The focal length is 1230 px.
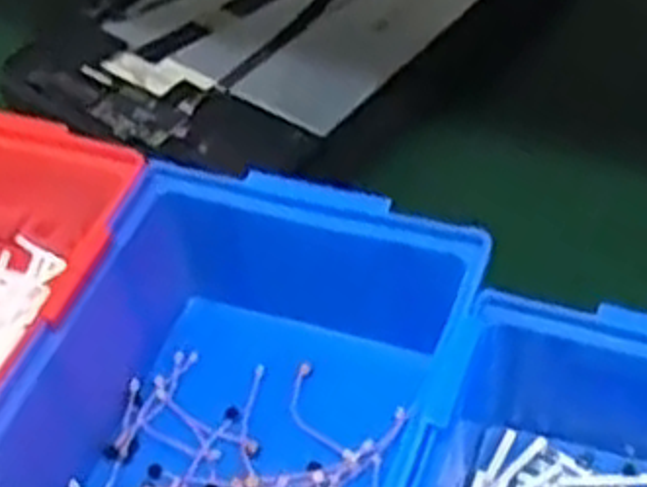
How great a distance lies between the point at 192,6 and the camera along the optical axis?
21.97 inches

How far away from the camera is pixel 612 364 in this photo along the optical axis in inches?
15.76

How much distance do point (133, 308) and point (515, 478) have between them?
138 millimetres

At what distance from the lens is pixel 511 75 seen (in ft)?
1.822

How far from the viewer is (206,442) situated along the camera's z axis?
408 mm

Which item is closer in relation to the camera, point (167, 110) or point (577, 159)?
point (167, 110)

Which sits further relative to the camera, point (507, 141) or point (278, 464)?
point (507, 141)

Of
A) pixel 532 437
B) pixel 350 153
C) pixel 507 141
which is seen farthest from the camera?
pixel 507 141

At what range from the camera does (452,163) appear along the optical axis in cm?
52.9

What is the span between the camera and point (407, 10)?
54.5cm

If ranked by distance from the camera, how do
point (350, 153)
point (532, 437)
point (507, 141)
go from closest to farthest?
point (532, 437)
point (350, 153)
point (507, 141)

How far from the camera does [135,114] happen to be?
0.502 metres

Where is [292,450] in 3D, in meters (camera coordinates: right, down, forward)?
(-0.010, 0.069, 0.408)

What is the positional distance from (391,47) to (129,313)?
185 mm

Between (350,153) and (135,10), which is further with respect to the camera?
(135,10)

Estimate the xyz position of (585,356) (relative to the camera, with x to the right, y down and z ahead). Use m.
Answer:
(0.086, 0.037, 0.403)

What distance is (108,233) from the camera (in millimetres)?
390

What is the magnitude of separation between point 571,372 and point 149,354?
14.5 centimetres

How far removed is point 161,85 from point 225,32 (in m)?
0.045

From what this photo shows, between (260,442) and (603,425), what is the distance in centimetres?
11.3

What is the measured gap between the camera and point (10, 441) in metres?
0.359

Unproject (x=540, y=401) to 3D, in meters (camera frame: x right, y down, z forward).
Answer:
(0.072, 0.053, 0.405)

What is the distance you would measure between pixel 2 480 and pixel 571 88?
0.340m
